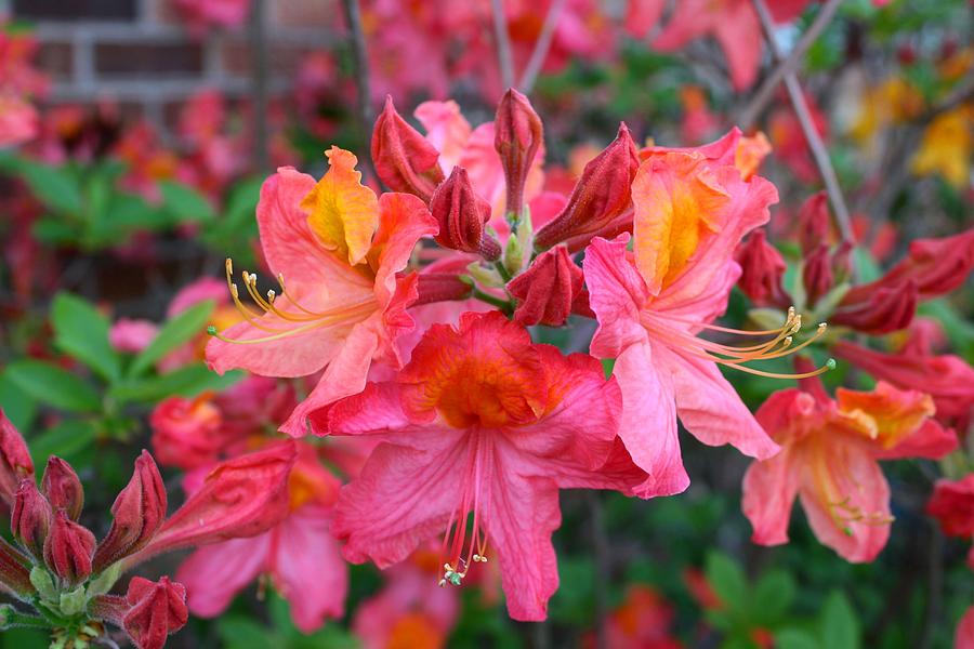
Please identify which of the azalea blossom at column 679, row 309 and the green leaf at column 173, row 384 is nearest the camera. It looks like the azalea blossom is nearer.
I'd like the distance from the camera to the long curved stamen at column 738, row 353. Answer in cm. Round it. 29 centimeters or so.
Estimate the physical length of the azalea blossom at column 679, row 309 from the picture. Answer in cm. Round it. It comes to about 6 centimeters.
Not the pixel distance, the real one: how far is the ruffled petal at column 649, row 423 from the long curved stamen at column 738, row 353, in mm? My estimate is 45 millimeters.
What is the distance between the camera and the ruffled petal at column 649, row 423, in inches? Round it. The depth is 10 inches.
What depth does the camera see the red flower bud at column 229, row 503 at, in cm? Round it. About 28 centimeters.
